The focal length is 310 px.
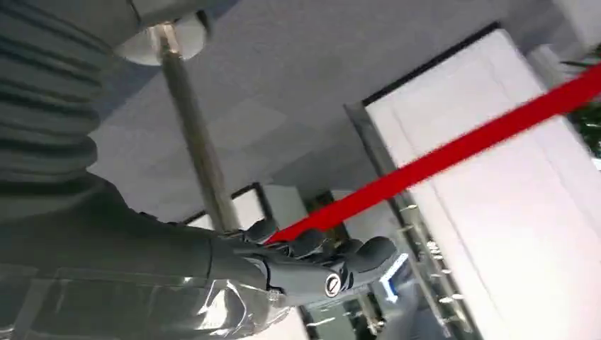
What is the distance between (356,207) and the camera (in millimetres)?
586
